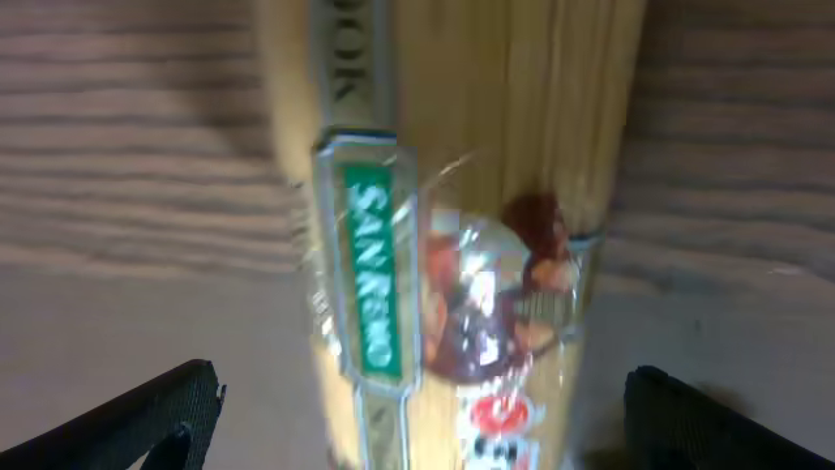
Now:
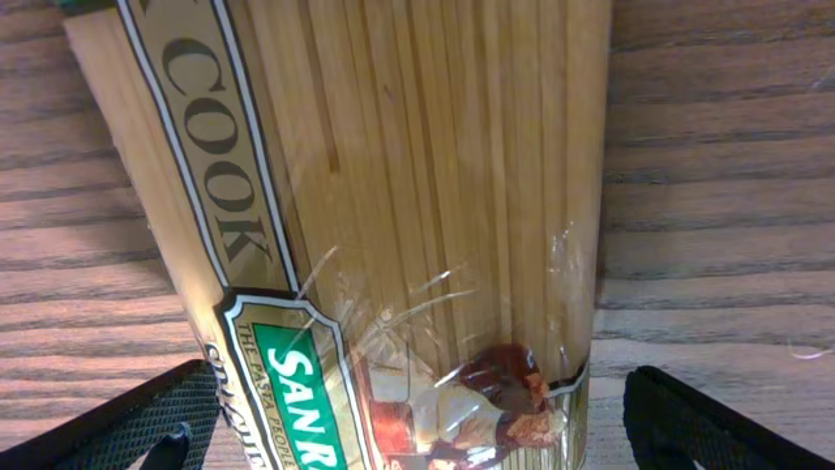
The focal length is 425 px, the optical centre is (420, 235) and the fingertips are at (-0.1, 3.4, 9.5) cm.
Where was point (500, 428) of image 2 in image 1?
[527, 270]
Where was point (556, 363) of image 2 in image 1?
[578, 218]
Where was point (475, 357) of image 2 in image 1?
[515, 199]
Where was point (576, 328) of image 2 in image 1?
[597, 192]
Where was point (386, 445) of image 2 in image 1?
[435, 276]
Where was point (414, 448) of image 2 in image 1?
[457, 279]
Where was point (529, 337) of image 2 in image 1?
[559, 192]
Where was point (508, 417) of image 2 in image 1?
[534, 258]
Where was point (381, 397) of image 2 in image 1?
[435, 229]
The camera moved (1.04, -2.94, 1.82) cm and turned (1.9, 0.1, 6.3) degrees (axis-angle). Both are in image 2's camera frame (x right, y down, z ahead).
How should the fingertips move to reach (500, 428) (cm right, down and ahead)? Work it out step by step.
Same point in image 1: (527, 270)
Lens distortion: small
Without the rotation = (527, 270) rotated by (-1.9, -0.1, -6.3) degrees = (530, 272)
Shift in y = 272 - 428 = -156 px
Pixels from centre = 272 - 235 = 37 px
Depth = (focal length * move down - pixels from centre * move ahead) / shift = (425 * (-2.94) - 37 * 1.82) / (-156) = (-1249.5 - 67.34) / (-156) = -1316.84 / (-156) = 8.4 cm
Right of the camera = (x - centre x) * depth / focal length = (500 - 420) * 8.4 / 425 = 1.6 cm
Down from the camera = (y - centre y) * depth / focal length = (428 - 235) * 8.4 / 425 = 3.8 cm
From the fingertips = (right, down, depth) - fingertips = (1.6, 3.8, 8.4) - (-0.1, 3.4, 9.5) = (1.7, 0.4, -1.1) cm
Between the fingers? yes
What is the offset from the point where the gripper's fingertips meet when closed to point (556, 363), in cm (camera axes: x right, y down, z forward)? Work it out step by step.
Same point in image 1: (578, 218)
Lens distortion: small
Without the rotation = (578, 218) rotated by (-1.9, -0.1, -6.3) degrees = (575, 215)
Shift in y = 215 - 363 = -148 px
Pixels from centre = 215 - 235 = -20 px
Depth = (focal length * move down - pixels from centre * move ahead) / shift = (425 * (-2.94) - (-20) * 1.82) / (-148) = (-1249.5 - (-36.4)) / (-148) = -1213.1 / (-148) = 8.2 cm
Right of the camera = (x - centre x) * depth / focal length = (556 - 420) * 8.2 / 425 = 2.6 cm
Down from the camera = (y - centre y) * depth / focal length = (363 - 235) * 8.2 / 425 = 2.5 cm
From the fingertips = (right, down, depth) - fingertips = (2.6, 2.5, 8.2) - (-0.1, 3.4, 9.5) = (2.7, -0.9, -1.3) cm
Between the fingers? maybe
